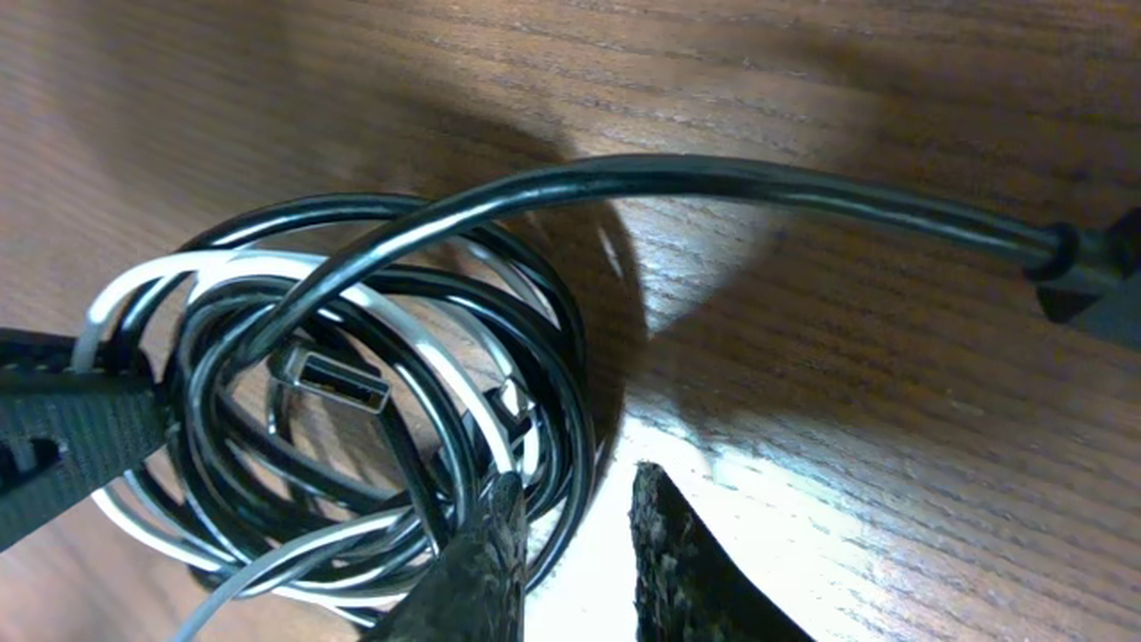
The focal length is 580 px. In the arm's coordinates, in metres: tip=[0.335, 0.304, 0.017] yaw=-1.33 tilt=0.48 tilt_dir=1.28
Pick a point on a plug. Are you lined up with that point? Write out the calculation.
Plug: pixel (1088, 268)
Going straight down, the gripper lands at: (592, 497)
Gap right in the image ≈ 0.063 m
Gap up in the image ≈ 0.046 m
Image right, in the arm's axes = (cos(yaw), sin(yaw)) = (cos(-1.33), sin(-1.33)) = (0.238, -0.971)
Image up, in the arm's axes = (-sin(yaw), cos(yaw)) = (0.971, 0.238)
Move = gap right × image right + gap up × image up = 0.063 × (0.238, -0.971) + 0.046 × (0.971, 0.238) = (0.060, -0.050) m
Goal = tip + move = (0.335, 0.304) + (0.060, -0.050) = (0.395, 0.254) m
Length of the move = √(0.060² + (-0.050)²) = 0.078 m
Lined up (within 0.02 m)? 0.078 ≥ 0.02, so no
